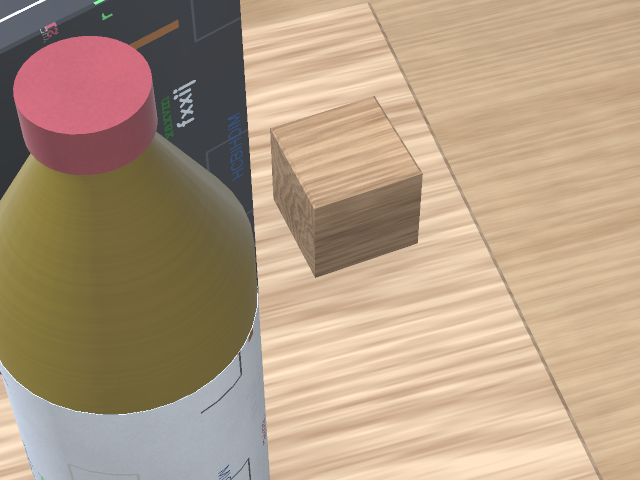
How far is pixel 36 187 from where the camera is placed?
0.332m

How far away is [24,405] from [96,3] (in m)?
0.105

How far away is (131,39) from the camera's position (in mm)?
397

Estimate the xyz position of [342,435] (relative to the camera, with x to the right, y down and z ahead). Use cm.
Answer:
(0.7, 6.5, 48.8)

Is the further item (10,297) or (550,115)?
(550,115)

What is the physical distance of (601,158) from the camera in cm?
145.6

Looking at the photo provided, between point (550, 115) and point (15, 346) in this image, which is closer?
point (15, 346)

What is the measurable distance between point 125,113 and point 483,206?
1.124 meters

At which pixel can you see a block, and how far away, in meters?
(346, 185), 0.503 meters

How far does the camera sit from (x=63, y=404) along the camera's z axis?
357mm

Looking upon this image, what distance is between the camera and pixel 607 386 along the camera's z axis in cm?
128.7

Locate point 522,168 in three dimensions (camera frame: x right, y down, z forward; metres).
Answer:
(0.200, -0.071, 1.448)

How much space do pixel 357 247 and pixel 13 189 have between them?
20.0 cm

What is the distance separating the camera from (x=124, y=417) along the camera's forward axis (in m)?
0.358

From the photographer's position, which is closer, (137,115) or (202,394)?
(137,115)

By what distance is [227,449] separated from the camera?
0.392 m

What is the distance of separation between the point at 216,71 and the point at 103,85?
0.114 metres

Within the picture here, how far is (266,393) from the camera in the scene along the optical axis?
49.9cm
